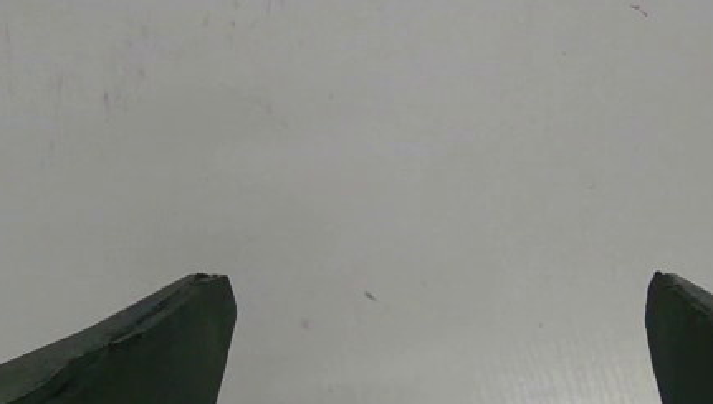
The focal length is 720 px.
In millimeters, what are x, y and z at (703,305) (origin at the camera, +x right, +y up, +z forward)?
(58, -17, 113)

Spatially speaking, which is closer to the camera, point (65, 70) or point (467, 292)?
point (467, 292)

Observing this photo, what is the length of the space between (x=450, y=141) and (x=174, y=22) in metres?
0.183

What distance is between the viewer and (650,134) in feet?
1.281

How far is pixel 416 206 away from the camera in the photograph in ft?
1.285

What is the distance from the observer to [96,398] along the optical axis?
97 millimetres

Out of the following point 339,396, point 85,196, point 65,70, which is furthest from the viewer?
point 65,70

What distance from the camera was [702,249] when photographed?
1.199 ft

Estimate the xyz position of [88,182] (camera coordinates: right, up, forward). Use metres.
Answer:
(-0.147, 0.010, 0.418)

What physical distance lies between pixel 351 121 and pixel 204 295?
28.4cm

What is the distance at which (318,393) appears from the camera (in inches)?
14.36

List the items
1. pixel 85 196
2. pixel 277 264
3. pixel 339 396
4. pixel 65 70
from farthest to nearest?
1. pixel 65 70
2. pixel 85 196
3. pixel 277 264
4. pixel 339 396

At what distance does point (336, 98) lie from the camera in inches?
16.48

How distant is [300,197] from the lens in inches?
15.77

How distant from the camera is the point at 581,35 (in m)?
0.415

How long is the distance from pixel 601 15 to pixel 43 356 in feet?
1.287

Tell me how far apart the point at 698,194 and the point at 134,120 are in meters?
0.321

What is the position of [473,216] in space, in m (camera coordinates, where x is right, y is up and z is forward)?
(0.064, -0.008, 0.386)

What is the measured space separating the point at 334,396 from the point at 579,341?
127 millimetres

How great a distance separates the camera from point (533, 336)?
0.361m

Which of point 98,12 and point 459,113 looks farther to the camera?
point 98,12

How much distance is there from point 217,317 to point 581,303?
0.264 metres

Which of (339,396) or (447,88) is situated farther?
(447,88)
